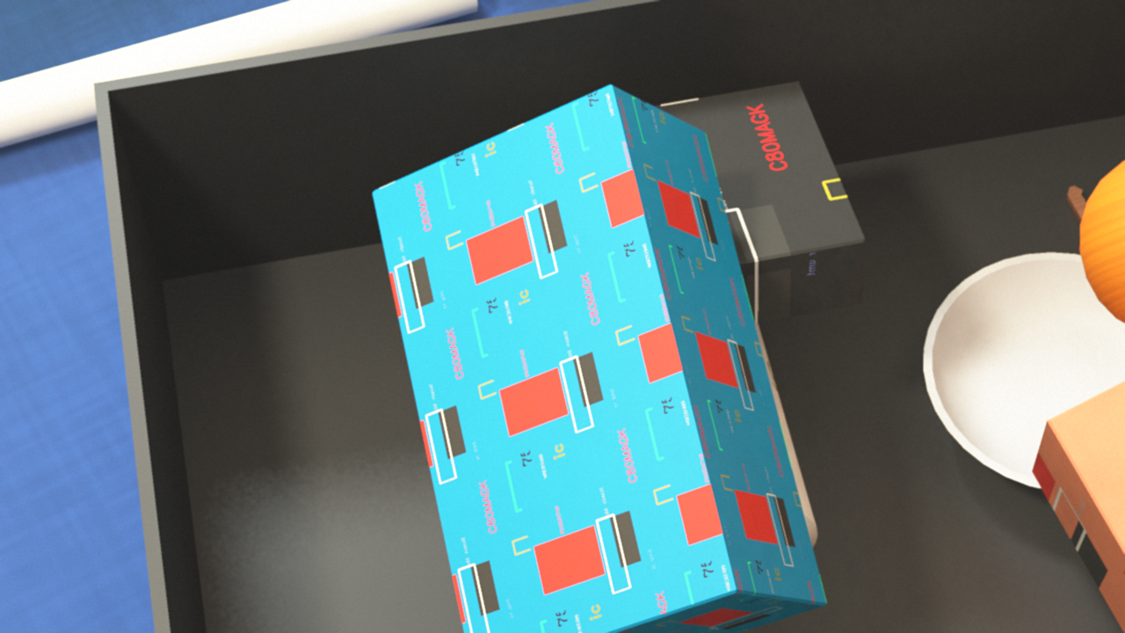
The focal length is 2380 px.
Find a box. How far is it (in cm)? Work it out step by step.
Location: (594, 381)
Edge pixels: (421, 424), (757, 337)
Size in pixels = √((757 - 421)² + (424 - 337)²) = 347 px
Actual size ≈ 11.1 cm
Depth = focal length × actual size / size in pixels = 2380 × 11.1 / 347 = 76.1 cm
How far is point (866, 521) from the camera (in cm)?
85.3
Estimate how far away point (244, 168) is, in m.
0.868
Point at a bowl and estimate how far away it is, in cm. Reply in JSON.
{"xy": [1019, 356], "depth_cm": 88.5}
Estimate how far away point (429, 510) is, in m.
0.859
